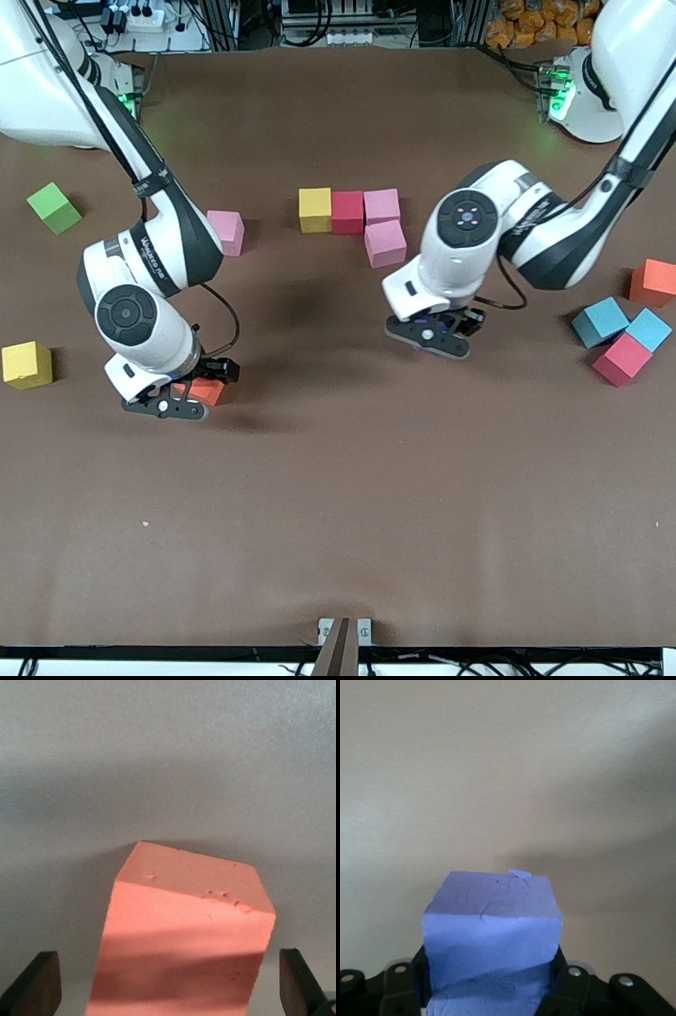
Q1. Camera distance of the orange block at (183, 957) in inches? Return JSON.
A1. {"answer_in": 5.6}

